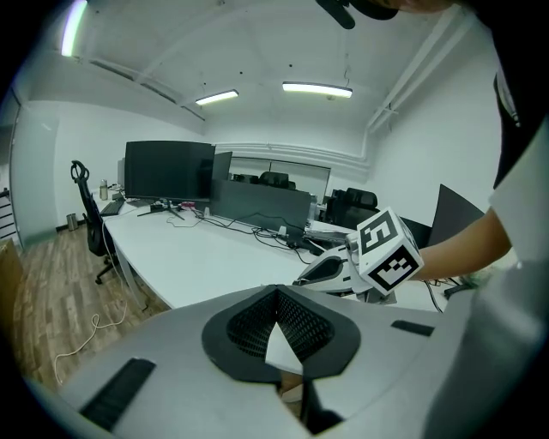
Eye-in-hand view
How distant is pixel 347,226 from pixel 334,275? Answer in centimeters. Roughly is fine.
~128 centimeters
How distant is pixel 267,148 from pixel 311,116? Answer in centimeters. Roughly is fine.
~146 centimeters
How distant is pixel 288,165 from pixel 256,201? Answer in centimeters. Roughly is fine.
~334 centimeters
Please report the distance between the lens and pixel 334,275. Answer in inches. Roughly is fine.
Pixel 334,275 sits about 7 inches away.
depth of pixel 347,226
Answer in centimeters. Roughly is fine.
Around 127 centimeters.
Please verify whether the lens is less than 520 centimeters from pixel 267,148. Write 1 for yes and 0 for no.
1
